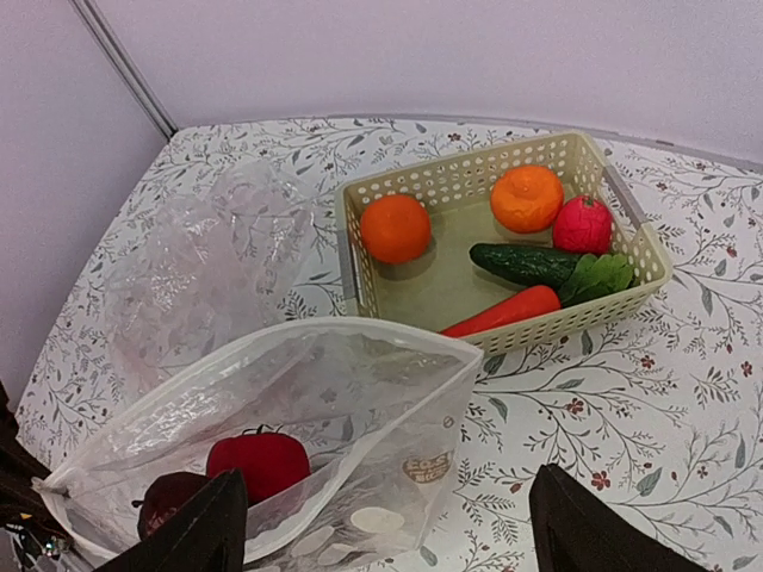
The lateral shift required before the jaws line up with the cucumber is 138 mm right.
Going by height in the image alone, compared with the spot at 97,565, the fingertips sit higher.
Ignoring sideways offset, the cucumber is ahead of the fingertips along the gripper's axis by 294 mm.
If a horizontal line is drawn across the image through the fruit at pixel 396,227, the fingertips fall below it.
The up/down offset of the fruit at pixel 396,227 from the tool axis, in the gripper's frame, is 34 mm down.
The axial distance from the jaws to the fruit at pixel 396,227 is 329 mm.
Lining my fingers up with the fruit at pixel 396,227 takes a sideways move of 13 mm right.
